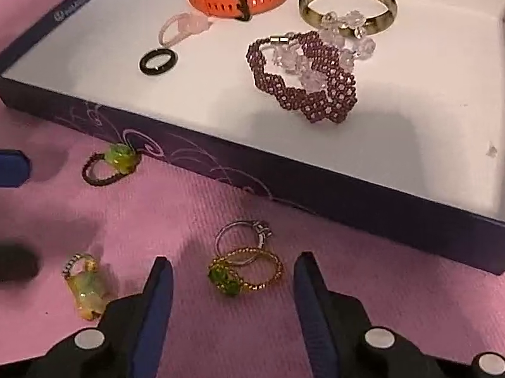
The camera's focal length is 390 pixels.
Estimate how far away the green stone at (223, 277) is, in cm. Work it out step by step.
Actual size ≈ 1.3 cm
Edges: (211, 265), (239, 292)
Apparent size = √((239 - 211)² + (292 - 265)²) = 39 px
Distance from the camera = focal length · actual size / apparent size = 390 · 1.3 / 39 = 13.0 cm
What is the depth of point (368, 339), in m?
0.074
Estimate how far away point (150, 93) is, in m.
0.204
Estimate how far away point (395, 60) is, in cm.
18.6
